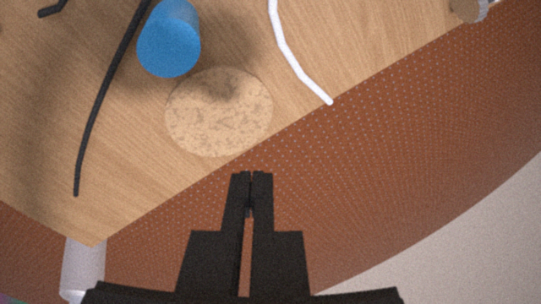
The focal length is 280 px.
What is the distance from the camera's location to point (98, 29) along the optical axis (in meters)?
0.144

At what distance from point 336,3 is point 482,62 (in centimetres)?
197.0

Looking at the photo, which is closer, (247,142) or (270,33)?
(270,33)

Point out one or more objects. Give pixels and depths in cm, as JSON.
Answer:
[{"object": "cylinder", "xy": [170, 39], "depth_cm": 12.0}, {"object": "coaster", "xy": [218, 111], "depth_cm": 21.1}]

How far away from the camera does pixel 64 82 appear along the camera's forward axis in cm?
15.9

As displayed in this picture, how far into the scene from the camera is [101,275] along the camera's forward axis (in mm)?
422

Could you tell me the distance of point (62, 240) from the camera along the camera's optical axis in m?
1.652

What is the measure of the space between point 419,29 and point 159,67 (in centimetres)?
21.1

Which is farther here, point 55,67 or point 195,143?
point 195,143

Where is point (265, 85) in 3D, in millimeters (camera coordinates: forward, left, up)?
(210, 4, 51)

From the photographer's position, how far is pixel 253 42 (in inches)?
7.18

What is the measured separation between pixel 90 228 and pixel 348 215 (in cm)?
231.6

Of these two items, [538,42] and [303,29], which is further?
[538,42]

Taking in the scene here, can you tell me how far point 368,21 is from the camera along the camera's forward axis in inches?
7.43

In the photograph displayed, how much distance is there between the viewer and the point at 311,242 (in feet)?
8.361

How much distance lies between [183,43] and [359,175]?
1.957 m

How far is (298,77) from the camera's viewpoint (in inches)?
8.13

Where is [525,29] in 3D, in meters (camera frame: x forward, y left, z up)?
(1.304, -1.929, 0.931)
